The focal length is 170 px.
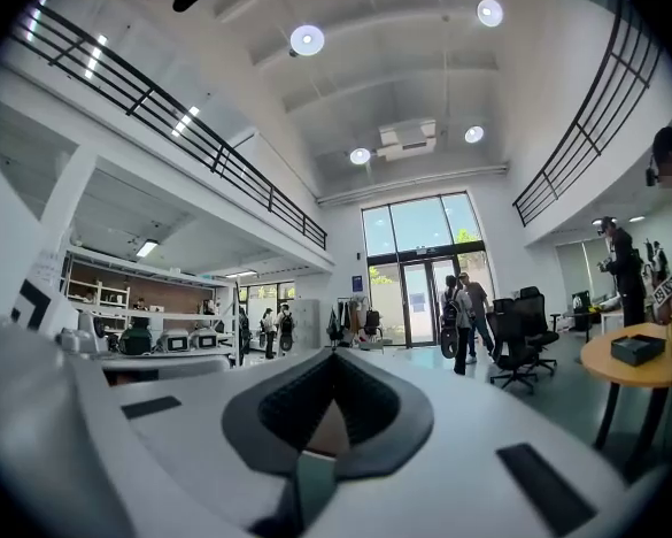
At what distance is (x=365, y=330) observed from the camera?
4.437 meters

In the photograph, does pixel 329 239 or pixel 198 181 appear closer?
pixel 198 181

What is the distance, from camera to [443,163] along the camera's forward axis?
4.496 metres

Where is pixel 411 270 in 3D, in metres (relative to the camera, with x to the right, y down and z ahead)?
(2.229, 0.061, 4.874)

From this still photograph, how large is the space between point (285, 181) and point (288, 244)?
1.922 meters

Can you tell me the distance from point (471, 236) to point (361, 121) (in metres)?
4.626

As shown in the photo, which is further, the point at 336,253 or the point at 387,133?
the point at 336,253

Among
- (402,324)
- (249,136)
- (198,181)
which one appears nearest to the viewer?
(198,181)

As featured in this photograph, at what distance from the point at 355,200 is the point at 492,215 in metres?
4.367

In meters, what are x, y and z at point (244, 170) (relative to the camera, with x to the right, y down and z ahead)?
(-1.613, -1.717, 2.561)

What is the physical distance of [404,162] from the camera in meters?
4.967

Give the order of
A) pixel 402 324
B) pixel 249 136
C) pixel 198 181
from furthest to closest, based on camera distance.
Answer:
pixel 402 324
pixel 249 136
pixel 198 181

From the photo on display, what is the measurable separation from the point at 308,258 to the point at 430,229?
12.379 feet

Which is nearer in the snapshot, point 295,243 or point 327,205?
point 295,243

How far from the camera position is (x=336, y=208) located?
583.3cm

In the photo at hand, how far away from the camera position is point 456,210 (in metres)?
4.670

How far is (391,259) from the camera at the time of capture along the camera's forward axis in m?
5.102

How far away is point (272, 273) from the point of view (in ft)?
19.972

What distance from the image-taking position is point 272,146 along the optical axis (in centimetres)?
348.5

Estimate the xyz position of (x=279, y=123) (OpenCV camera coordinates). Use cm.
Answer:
(-144.4, -374.0, 351.8)

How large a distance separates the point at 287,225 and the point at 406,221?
377.5cm

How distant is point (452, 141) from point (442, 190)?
166.6 centimetres

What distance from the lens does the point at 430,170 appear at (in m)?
4.629
